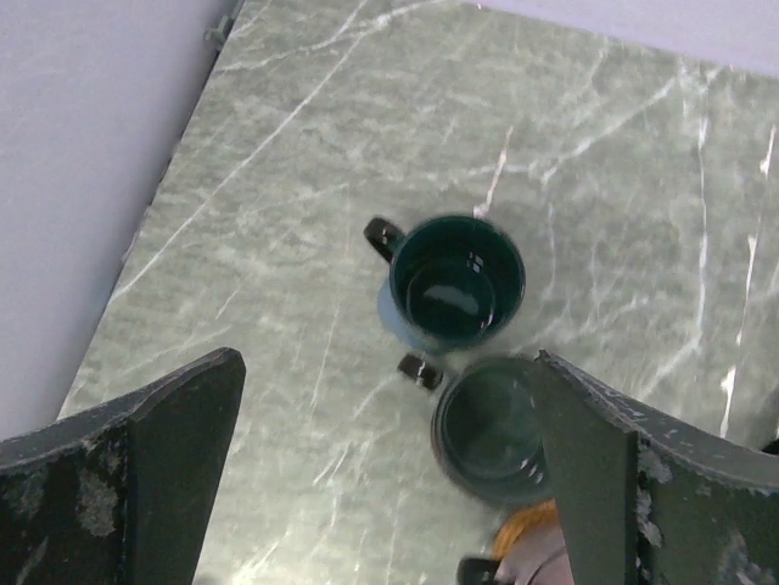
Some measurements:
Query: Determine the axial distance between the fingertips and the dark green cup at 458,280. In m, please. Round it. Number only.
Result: 0.20
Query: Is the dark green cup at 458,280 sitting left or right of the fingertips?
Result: right
